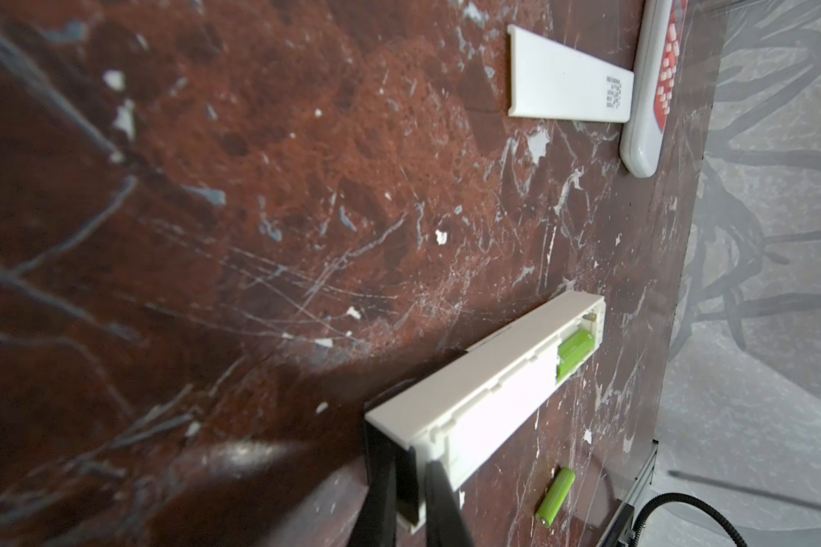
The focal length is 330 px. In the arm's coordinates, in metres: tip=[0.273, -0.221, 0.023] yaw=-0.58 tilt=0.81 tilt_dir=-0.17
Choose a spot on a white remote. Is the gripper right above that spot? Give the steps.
White remote: at (477, 397)
Going straight down, the gripper lands at: (367, 453)
Offset right in the image ≈ 0.027 m
Offset up in the image ≈ 0.017 m
Image right, in the arm's axes = (cos(yaw), sin(yaw)) = (cos(-0.58), sin(-0.58)) = (0.836, -0.548)
Image up, in the arm's axes = (-sin(yaw), cos(yaw)) = (0.548, 0.836)
Move = offset right × image right + offset up × image up = 0.027 × (0.836, -0.548) + 0.017 × (0.548, 0.836) = (0.032, -0.001) m
Target = tip + move = (0.273, -0.221) + (0.032, -0.001) = (0.305, -0.222) m
Length of the move = √(0.032² + (-0.001)²) = 0.032 m
Lined up (within 0.02 m)? 0.032 ≥ 0.02, so no
